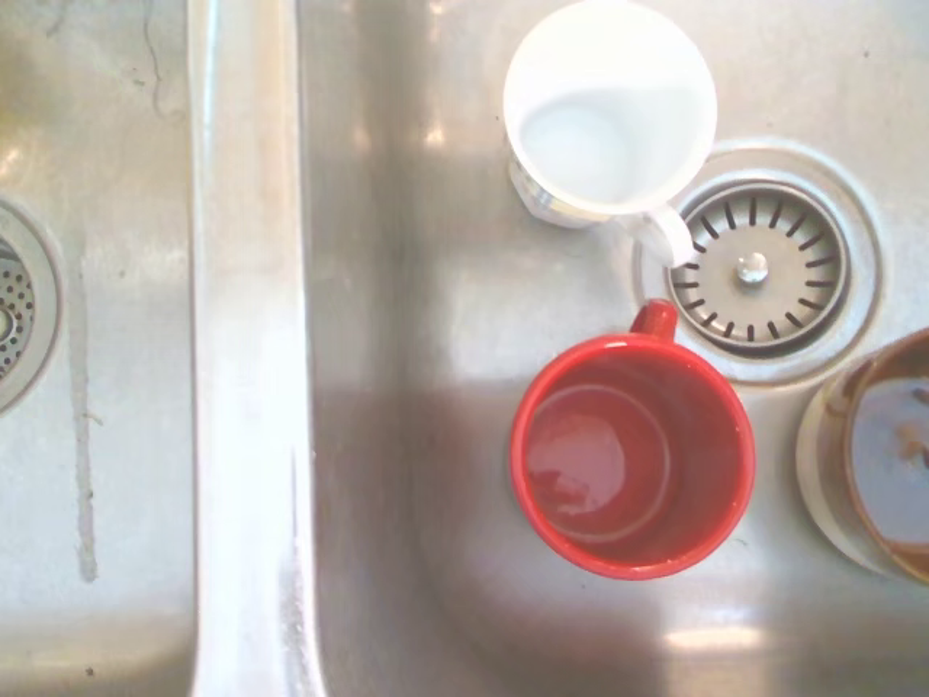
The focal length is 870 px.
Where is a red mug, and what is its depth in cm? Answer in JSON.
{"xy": [633, 456], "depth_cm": 40.6}
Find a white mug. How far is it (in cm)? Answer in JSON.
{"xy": [610, 111], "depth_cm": 39.9}
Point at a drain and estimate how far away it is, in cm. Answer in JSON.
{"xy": [752, 270], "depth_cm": 41.7}
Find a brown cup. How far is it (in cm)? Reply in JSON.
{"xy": [886, 456], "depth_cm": 39.6}
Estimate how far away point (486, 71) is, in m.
0.420
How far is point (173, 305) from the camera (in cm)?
41.2
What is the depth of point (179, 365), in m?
0.411
